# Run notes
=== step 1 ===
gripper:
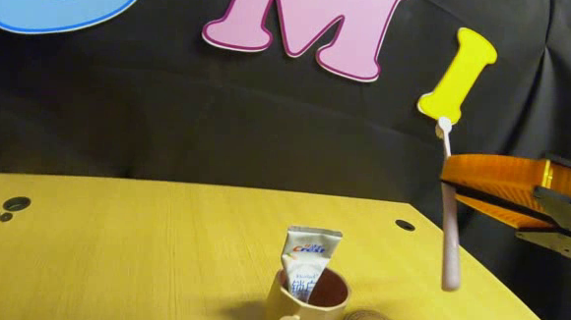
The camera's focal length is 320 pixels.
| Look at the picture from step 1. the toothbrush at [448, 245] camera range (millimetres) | 149 |
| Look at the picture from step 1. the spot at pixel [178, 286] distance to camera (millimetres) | 340 |
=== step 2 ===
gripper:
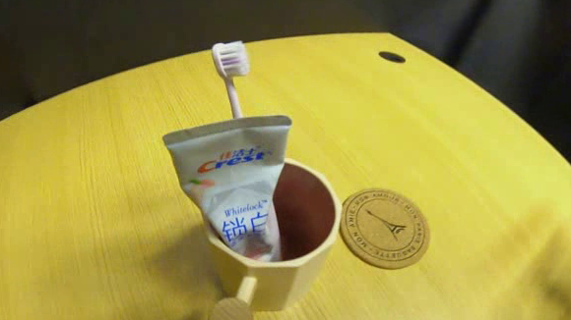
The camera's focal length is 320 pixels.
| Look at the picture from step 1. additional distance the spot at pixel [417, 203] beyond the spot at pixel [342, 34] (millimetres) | 293 |
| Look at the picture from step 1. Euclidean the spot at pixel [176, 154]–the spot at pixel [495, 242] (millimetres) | 975 |
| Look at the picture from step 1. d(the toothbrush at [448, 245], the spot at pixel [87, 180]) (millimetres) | 619 |
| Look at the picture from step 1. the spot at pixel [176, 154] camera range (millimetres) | 581 |
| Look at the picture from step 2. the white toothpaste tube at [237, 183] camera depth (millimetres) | 140 |
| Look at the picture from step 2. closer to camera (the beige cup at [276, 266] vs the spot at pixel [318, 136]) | beige cup at [276, 266] |
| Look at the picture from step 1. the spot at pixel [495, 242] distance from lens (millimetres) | 833 |
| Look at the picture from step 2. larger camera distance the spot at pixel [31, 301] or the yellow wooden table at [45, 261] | yellow wooden table at [45, 261] |
